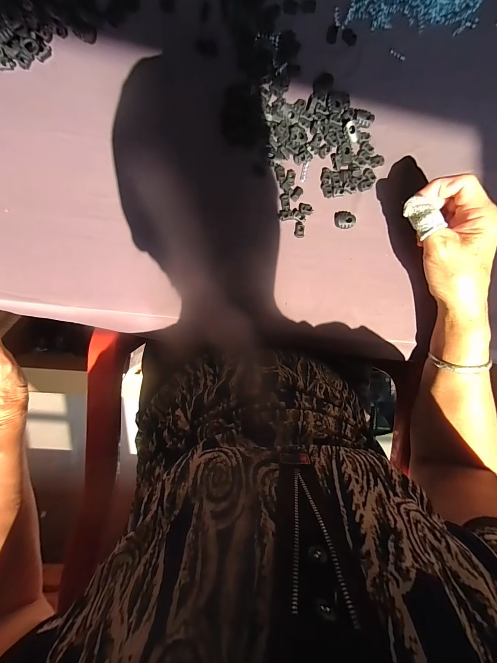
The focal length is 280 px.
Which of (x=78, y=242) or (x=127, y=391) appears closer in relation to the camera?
(x=78, y=242)

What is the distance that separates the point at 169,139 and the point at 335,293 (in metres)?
0.254

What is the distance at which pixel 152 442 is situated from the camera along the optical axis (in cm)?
33.6

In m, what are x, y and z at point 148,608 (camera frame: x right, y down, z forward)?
(-0.058, 0.161, 0.162)

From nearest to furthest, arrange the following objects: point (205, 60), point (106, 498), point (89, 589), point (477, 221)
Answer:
point (89, 589) < point (477, 221) < point (205, 60) < point (106, 498)

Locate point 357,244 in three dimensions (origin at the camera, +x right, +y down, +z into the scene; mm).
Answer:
(131, -104, 336)

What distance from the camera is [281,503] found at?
201mm

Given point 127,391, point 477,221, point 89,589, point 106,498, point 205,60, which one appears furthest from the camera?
point 127,391

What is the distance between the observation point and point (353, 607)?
0.154m

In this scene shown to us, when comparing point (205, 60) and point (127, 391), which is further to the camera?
point (127, 391)

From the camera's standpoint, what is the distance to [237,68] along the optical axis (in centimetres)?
30.0

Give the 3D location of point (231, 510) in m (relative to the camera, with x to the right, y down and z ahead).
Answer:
(-0.012, 0.127, 0.199)

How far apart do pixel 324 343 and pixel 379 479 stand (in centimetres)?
20.7

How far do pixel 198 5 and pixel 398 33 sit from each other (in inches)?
9.02

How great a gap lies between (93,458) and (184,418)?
0.126 meters

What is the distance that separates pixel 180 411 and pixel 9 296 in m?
0.220

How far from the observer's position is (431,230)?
27.2 centimetres

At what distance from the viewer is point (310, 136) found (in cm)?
31.6

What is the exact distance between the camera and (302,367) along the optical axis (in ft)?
1.156

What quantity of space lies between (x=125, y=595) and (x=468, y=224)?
1.316 ft

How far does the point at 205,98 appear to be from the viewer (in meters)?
0.300

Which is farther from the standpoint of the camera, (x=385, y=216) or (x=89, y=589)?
(x=385, y=216)

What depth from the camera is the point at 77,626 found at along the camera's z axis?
18.0cm
